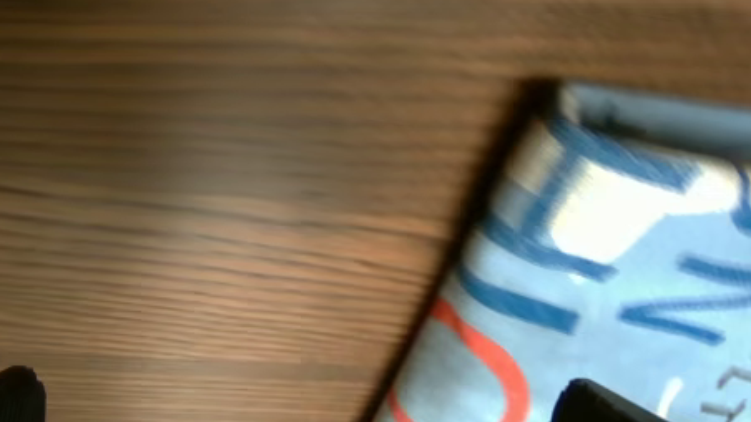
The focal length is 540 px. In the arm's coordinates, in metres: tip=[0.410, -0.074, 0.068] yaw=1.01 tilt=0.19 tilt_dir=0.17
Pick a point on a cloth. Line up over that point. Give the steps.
Cloth: at (638, 281)
Spot straight below the gripper: (267, 179)
Offset right in the image ≈ 0.099 m
Offset up in the image ≈ -0.016 m
Image right, in the arm's axes = (cos(yaw), sin(yaw)) = (cos(1.01), sin(1.01)) = (0.532, 0.847)
Image up, in the arm's axes = (-sin(yaw), cos(yaw)) = (-0.847, 0.532)
Move = offset right × image right + offset up × image up = 0.099 × (0.532, 0.847) + (-0.016) × (-0.847, 0.532) = (0.066, 0.075) m
Goal = tip + move = (0.410, -0.074) + (0.066, 0.075) = (0.476, 0.001) m
Distance to move = √(0.066² + 0.075²) = 0.100 m
Lined up to begin with (within 0.02 m)? 0.100 ≥ 0.02, so no
